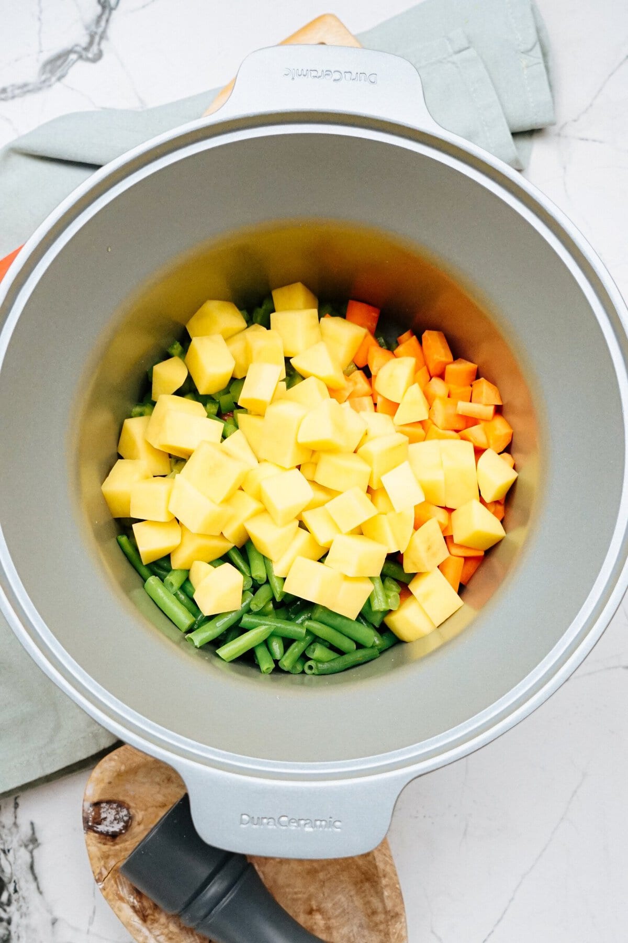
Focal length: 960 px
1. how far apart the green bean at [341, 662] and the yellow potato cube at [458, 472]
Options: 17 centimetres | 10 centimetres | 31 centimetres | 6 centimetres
10 centimetres
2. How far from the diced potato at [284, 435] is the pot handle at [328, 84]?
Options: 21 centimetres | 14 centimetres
14 centimetres
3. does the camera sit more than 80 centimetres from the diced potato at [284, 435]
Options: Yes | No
No
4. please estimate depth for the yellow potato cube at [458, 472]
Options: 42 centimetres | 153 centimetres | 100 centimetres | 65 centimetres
42 centimetres
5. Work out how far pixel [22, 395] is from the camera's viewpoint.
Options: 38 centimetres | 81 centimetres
38 centimetres
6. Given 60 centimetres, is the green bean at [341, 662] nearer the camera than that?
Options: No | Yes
Yes
